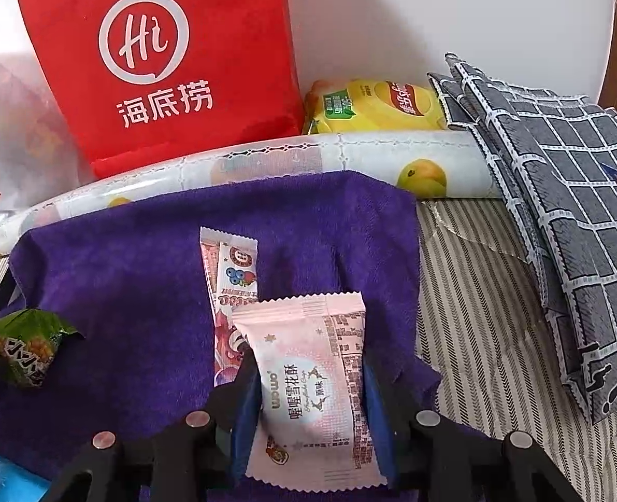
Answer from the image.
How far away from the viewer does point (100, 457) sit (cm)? Roughly 5.3 centimetres.
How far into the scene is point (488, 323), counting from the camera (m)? Roughly 0.178 metres.
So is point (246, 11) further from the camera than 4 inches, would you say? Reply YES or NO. YES.
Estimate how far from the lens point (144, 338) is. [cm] Roughly 18.4 centimetres.
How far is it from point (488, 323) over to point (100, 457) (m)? Roughly 0.208 metres.
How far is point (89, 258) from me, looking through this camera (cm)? Roughly 23.9 centimetres.
